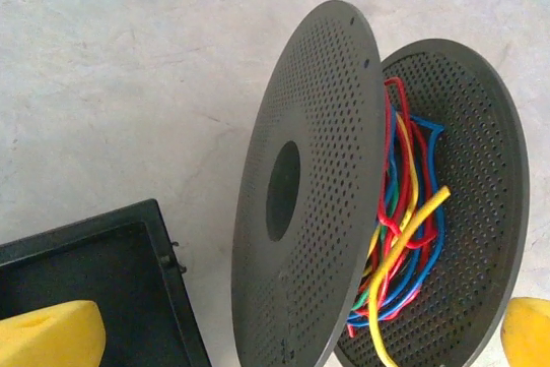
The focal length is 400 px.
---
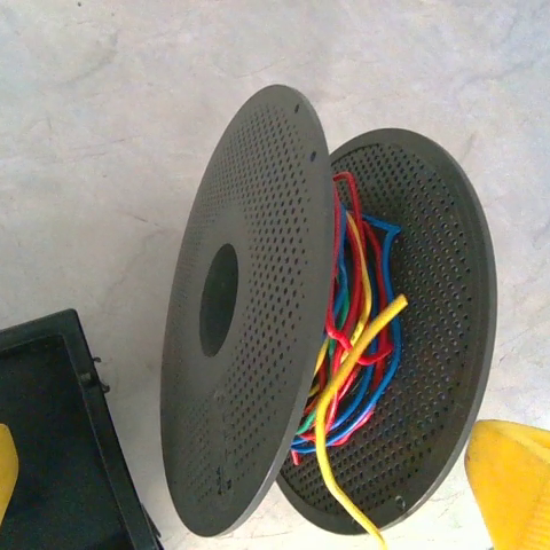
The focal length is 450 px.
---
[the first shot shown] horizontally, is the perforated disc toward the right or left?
right
